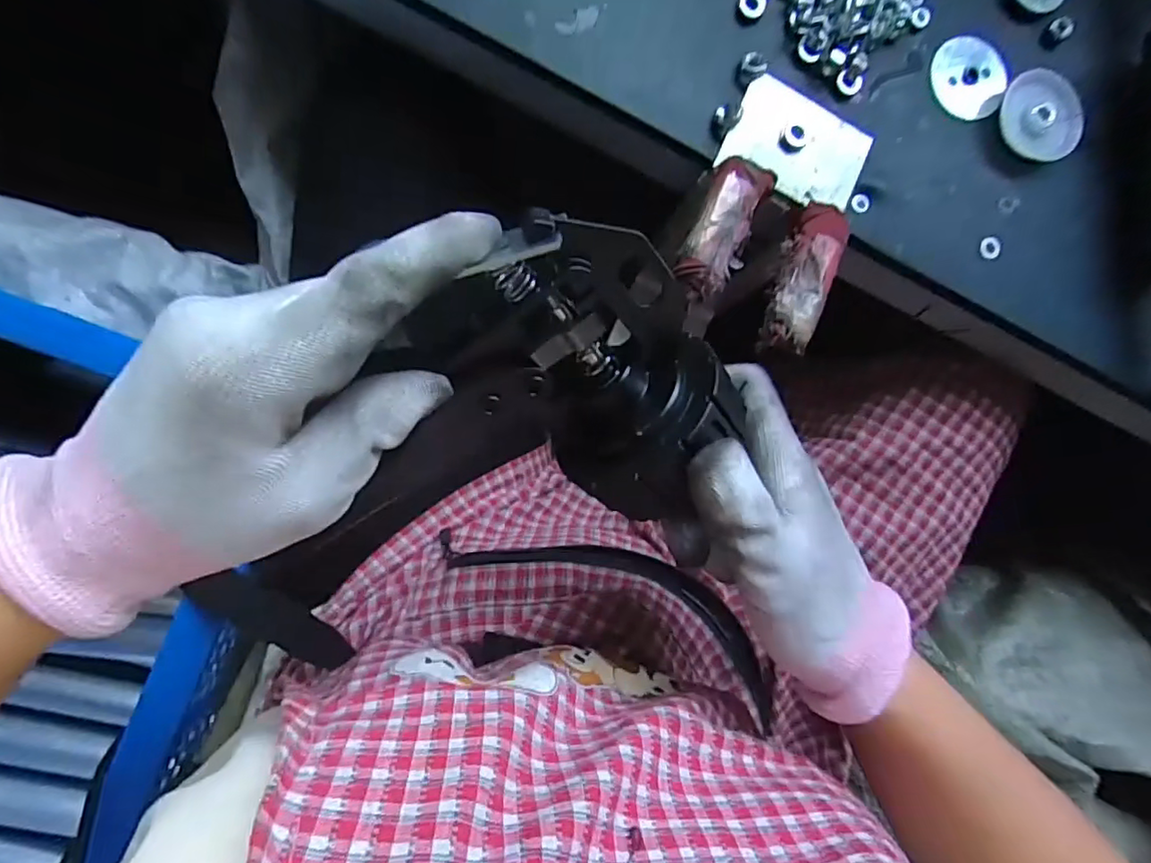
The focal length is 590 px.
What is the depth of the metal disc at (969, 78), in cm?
33.0
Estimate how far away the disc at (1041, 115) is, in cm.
33.0
